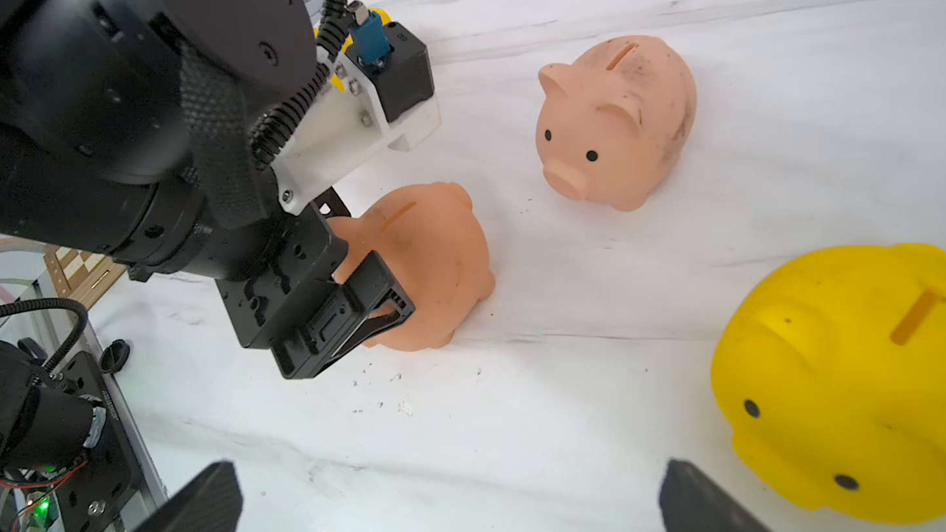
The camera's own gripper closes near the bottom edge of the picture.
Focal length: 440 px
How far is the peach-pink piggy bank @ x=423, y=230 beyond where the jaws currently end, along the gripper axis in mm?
About 188 millimeters
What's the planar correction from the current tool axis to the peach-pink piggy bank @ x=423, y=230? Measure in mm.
16 millimeters to the left and 29 millimeters down
